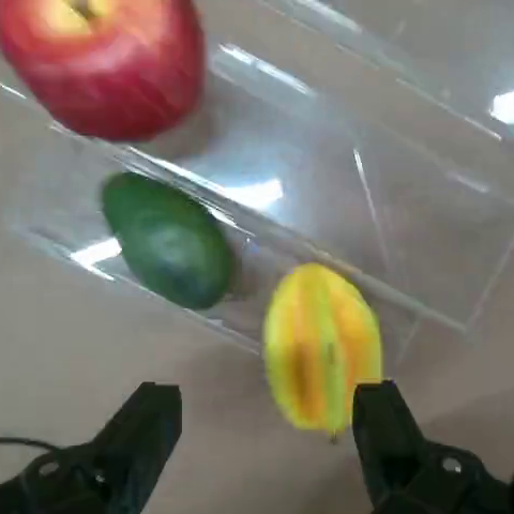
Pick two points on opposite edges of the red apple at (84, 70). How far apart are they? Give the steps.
Real size ≈ 6.9 cm
Opposite edges: (15, 70), (203, 70)
Size in the image = 203 - 15 = 188 px
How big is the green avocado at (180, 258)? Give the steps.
Real size ≈ 9.4 cm
Opposite edges: (128, 171), (210, 307)
Size in the image = √((210 - 128)² + (307 - 171)²) = 159 px
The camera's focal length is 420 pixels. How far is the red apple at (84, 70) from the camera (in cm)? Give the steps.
Depth = focal length · real size / size in the image = 420 · 6.9 / 188 = 15.4 cm
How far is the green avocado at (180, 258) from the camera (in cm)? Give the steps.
Depth = focal length · real size / size in the image = 420 · 9.4 / 159 = 24.8 cm
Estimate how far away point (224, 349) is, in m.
0.318
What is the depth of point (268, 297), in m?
0.318
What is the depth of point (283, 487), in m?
0.330
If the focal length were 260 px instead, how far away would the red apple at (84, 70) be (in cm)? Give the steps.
Depth = focal length · real size / size in the image = 260 · 6.9 / 188 = 9.5 cm
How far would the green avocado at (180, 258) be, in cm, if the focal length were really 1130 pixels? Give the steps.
Depth = focal length · real size / size in the image = 1130 · 9.4 / 159 = 66.8 cm
